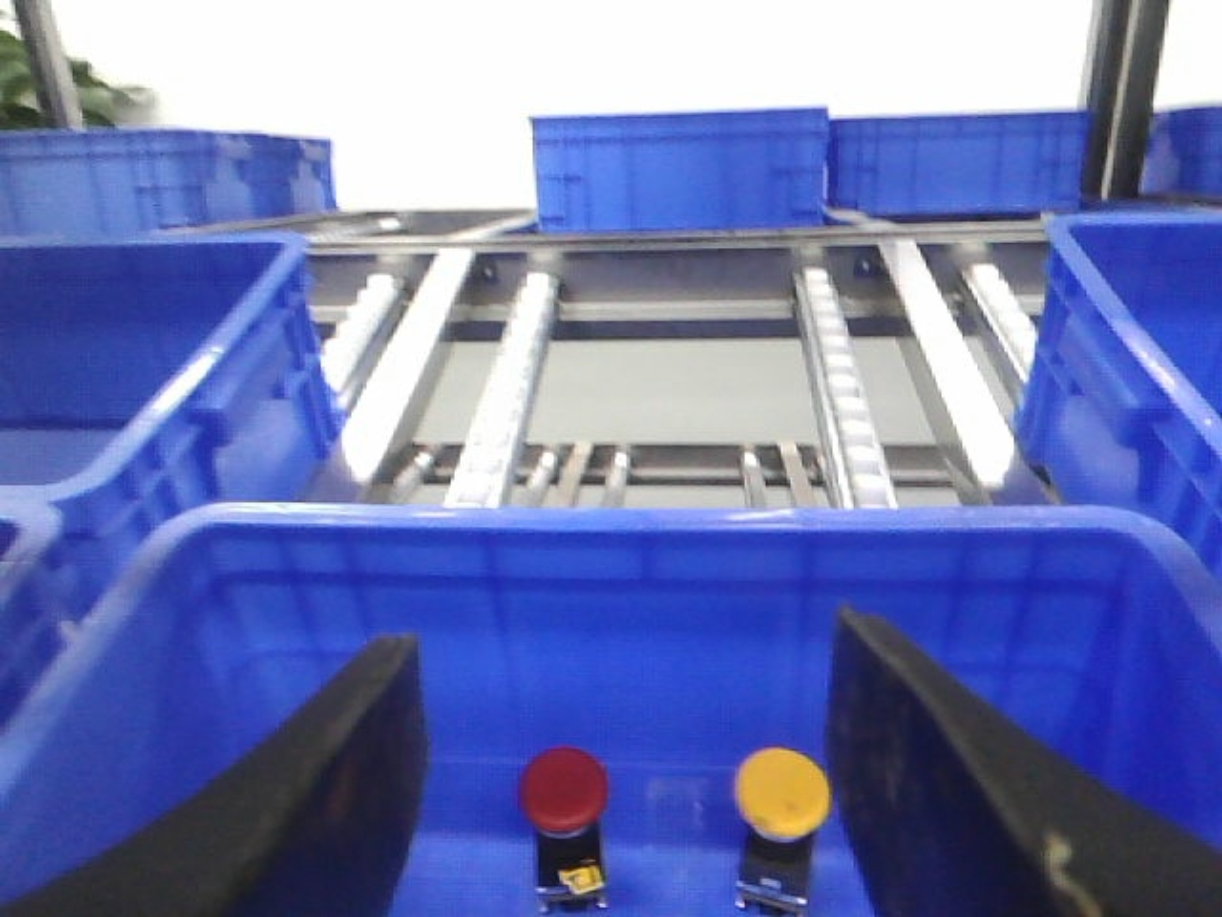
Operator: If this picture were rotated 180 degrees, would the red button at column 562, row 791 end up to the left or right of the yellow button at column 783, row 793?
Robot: right
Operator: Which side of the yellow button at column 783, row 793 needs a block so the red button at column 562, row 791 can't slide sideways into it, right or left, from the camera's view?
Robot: left
